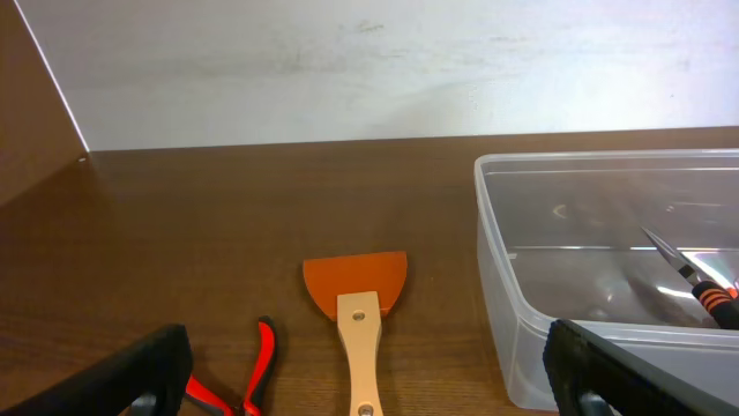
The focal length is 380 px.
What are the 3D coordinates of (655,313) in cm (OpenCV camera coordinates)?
(22.6, 8.3, 29.4)

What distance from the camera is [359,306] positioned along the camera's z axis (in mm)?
303

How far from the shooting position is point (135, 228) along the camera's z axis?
455 millimetres

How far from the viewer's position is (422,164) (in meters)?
0.538

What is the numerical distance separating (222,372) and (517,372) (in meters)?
0.209

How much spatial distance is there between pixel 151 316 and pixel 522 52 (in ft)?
1.842

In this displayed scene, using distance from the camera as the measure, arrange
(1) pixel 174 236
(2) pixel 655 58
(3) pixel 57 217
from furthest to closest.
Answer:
(2) pixel 655 58
(3) pixel 57 217
(1) pixel 174 236

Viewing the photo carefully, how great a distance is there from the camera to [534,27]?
1.695ft

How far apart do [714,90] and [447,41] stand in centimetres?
40.1

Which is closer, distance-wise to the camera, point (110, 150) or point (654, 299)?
point (654, 299)

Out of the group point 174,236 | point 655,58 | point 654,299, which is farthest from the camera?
point 655,58

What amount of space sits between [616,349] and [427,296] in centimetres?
26.0

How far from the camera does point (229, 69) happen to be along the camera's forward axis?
0.579 metres

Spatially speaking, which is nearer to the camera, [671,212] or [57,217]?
[671,212]

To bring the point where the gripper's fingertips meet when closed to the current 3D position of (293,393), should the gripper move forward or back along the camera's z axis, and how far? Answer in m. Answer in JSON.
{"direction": "forward", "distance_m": 0.167}

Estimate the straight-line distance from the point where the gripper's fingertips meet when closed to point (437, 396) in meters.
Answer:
0.189

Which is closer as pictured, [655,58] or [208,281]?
[208,281]

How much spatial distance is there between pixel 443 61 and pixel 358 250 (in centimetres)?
32.7

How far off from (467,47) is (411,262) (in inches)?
13.63

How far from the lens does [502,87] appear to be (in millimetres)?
565

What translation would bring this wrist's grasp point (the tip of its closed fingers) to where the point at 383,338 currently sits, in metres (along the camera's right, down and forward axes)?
(0.012, 0.069, 0.201)

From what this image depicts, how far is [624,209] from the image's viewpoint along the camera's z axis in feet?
1.097

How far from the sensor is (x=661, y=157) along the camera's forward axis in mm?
306

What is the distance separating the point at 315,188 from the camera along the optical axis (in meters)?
0.502

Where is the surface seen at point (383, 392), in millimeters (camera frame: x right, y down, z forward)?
(9, 127, 259)

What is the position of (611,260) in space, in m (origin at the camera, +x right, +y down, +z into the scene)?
(0.224, 0.048, 0.347)

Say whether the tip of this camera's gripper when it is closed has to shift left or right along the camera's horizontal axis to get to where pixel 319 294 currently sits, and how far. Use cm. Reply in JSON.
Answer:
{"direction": "left", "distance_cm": 4.3}
